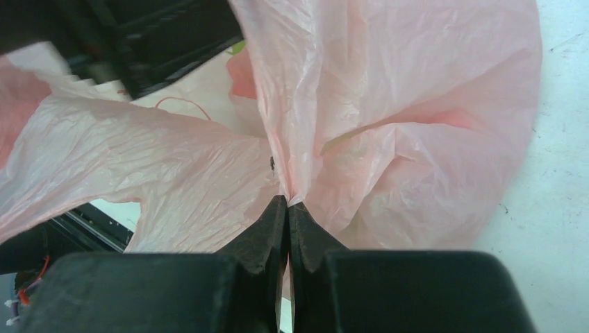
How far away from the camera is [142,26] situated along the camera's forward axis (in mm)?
126

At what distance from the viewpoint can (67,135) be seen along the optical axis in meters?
0.227

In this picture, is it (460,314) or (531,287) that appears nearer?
(460,314)

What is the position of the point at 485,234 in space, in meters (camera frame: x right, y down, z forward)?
(0.142, 0.050, 0.219)

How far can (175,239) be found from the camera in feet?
0.776

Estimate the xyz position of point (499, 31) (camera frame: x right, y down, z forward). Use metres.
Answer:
(0.159, -0.103, 0.228)

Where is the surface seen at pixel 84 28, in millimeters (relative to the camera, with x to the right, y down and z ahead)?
(-83, -55, 119)

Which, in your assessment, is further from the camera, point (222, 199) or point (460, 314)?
point (222, 199)

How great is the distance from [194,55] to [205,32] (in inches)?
0.47

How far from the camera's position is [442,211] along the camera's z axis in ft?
0.720

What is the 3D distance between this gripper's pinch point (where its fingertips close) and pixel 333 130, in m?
0.073

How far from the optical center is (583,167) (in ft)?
0.659

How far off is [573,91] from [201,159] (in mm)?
276

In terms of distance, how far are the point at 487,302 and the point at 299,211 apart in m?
0.089

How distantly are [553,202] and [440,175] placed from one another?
7.5 cm

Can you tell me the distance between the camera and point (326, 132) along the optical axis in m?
0.198

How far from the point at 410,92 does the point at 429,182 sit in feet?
0.227

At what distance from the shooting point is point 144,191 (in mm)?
234

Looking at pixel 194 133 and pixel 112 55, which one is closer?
pixel 112 55

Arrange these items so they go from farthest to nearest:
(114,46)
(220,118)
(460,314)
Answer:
(220,118)
(114,46)
(460,314)

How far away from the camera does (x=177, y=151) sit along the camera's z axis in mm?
239

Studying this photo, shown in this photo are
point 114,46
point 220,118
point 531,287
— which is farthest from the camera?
point 220,118

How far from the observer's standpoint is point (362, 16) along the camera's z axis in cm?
21.8

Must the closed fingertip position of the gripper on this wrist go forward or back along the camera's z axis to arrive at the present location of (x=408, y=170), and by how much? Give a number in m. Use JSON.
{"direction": "forward", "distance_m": 0.067}

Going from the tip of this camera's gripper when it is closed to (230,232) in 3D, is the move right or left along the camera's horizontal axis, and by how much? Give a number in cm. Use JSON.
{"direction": "left", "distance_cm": 4.6}

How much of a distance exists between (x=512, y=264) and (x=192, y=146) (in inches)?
9.96

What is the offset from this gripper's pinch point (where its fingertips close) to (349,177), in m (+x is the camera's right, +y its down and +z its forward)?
(0.042, -0.010, 0.057)
